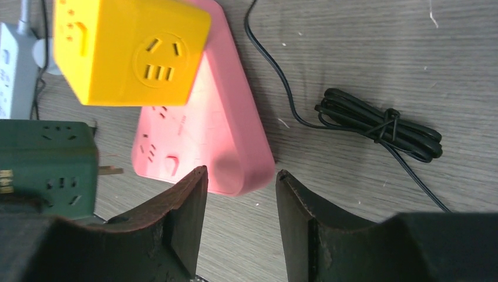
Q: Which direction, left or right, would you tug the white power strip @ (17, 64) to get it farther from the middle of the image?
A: left
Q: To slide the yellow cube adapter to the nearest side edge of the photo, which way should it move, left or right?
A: left
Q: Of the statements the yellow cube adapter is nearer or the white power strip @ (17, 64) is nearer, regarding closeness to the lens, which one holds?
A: the yellow cube adapter is nearer
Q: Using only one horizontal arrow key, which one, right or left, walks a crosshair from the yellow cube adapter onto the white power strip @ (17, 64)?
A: left
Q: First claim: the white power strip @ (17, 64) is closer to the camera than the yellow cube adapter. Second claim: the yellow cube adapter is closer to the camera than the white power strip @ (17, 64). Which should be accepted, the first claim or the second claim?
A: the second claim
